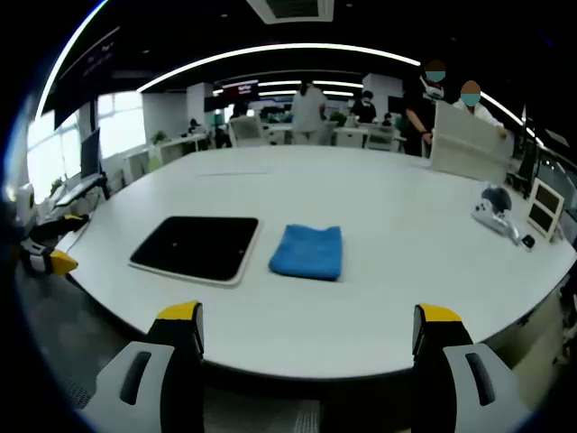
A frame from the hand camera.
Does the width of the blue cleaning cloth exceed 0.18 metres? Write 1 for yes and 0 for no.
0
